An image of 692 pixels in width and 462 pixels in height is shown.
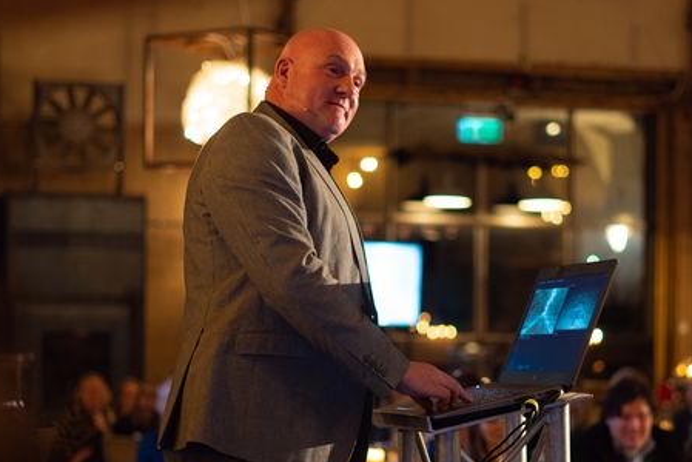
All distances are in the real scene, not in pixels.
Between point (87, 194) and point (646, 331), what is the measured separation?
5.42 meters

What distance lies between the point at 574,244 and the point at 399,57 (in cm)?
244

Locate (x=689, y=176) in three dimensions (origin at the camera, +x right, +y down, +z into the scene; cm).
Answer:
(320, -51, 1403)

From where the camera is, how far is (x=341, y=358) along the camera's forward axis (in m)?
2.37

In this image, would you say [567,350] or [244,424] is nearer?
[244,424]

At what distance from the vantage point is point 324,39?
2561 millimetres

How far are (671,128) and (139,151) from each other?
497cm

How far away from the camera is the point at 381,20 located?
13188 mm

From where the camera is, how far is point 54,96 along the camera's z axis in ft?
38.9

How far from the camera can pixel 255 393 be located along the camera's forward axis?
7.85 ft

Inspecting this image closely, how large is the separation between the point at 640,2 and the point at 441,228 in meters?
2.69

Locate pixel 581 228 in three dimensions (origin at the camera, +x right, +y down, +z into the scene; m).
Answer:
(2.19, -0.02, 14.02)

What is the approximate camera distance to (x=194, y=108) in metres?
7.98

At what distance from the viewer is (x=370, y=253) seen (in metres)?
12.1

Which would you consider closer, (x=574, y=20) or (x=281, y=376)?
(x=281, y=376)

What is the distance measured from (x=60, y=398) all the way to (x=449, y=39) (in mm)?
12518

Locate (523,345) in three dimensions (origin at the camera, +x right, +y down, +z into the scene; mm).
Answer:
(354, 229, 3008)

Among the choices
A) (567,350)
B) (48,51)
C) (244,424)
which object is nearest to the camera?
(48,51)

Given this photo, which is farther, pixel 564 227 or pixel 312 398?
pixel 564 227

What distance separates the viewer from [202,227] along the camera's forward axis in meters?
2.52

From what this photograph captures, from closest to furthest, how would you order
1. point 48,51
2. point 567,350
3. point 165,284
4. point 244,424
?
point 48,51 → point 244,424 → point 567,350 → point 165,284

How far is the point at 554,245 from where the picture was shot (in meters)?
14.0

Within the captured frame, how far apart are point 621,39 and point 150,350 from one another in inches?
199
